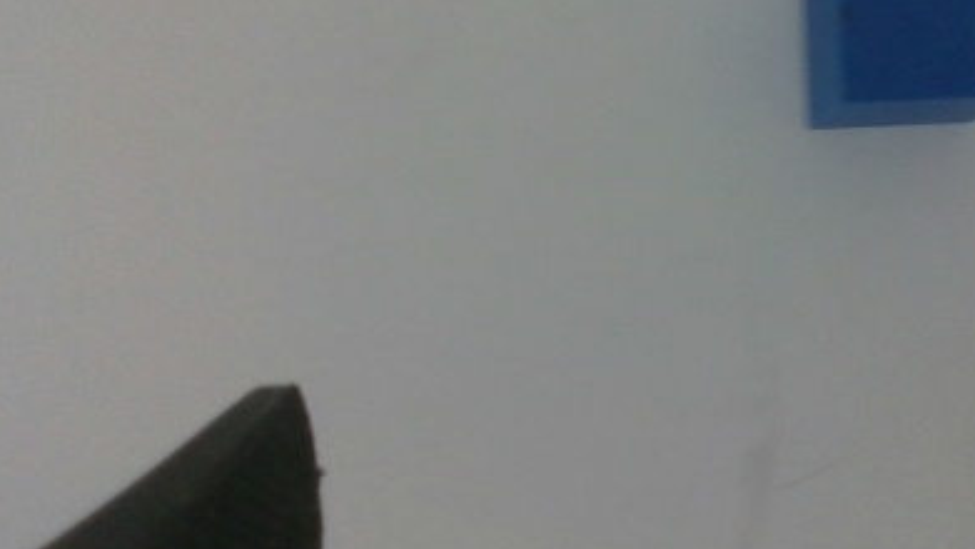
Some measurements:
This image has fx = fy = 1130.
Aligning the TCP with the blue cube located at <916, 18> requires a shift to the right.
